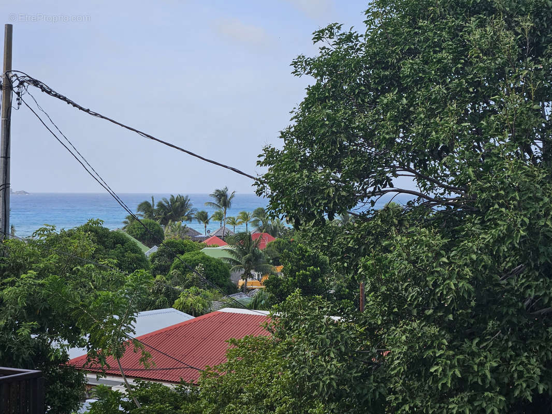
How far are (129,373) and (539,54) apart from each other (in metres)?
15.3

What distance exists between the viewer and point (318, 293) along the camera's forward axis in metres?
29.1

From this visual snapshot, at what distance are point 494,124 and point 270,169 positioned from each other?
4.35 m

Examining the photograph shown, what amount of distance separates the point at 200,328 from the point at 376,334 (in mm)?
13281

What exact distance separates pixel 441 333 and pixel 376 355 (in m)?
1.50

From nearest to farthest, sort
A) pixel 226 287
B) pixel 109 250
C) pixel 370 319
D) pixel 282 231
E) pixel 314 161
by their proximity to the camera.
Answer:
pixel 370 319 < pixel 314 161 < pixel 109 250 < pixel 226 287 < pixel 282 231

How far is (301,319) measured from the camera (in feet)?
28.2

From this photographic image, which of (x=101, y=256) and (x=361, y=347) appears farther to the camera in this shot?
(x=101, y=256)

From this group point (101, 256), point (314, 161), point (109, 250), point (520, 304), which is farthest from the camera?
point (109, 250)

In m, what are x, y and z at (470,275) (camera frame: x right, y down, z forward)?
(2.32, 0.81, 6.37)

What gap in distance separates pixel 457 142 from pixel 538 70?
1972mm

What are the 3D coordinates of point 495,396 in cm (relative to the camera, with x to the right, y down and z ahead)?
(265, 230, 648)

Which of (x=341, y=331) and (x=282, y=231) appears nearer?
(x=341, y=331)

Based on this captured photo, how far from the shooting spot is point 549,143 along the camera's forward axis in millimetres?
8211

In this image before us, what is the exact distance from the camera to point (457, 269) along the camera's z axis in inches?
255

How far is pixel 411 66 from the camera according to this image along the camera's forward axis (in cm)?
949

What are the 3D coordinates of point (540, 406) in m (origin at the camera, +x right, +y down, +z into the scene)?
(4.03, 3.05, 8.18)

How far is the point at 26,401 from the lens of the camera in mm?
7348

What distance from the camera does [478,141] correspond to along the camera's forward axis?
28.9 ft

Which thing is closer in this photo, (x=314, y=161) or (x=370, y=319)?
(x=370, y=319)

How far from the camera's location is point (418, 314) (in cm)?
754

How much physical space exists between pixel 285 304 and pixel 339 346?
7.00 ft

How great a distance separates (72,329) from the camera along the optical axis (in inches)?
461
